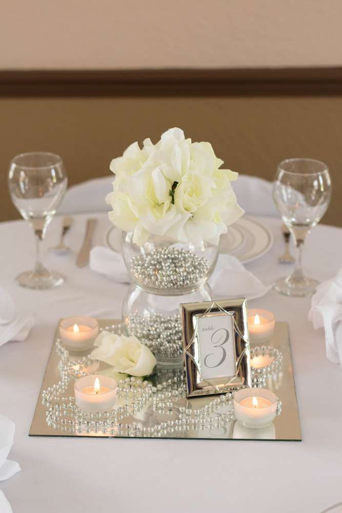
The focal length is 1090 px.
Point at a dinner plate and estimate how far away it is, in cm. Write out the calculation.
Location: (230, 243)
Edge pixels: (104, 238), (272, 240)
Apparent size = sqrt((272 - 104)^2 + (240 - 238)^2) = 168 px
Real size ≈ 25.9 cm
Distance from the camera = focal length * real size / apparent size = 1090 * 25.9 / 168 = 168.0 cm
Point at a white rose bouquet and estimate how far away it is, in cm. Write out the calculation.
Location: (173, 191)
Edge pixels: (114, 180), (242, 210)
Apparent size = sqrt((242 - 114)^2 + (210 - 180)^2) = 131 px
Real size ≈ 15.1 cm
Distance from the camera = focal length * real size / apparent size = 1090 * 15.1 / 131 = 125.6 cm
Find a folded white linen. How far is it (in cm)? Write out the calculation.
Location: (218, 282)
Edge pixels: (89, 261), (269, 285)
Apparent size = sqrt((269 - 89)^2 + (285 - 261)^2) = 182 px
Real size ≈ 25.5 cm
Distance from the camera = focal length * real size / apparent size = 1090 * 25.5 / 182 = 152.7 cm
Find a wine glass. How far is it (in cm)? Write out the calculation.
Location: (301, 212)
Edge pixels: (296, 295), (304, 158)
Apparent size = sqrt((304 - 296)^2 + (295 - 158)^2) = 137 px
Real size ≈ 19.5 cm
Distance from the camera = focal length * real size / apparent size = 1090 * 19.5 / 137 = 155.1 cm
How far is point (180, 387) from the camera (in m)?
1.286
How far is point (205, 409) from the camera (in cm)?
124.3
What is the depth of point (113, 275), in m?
1.584
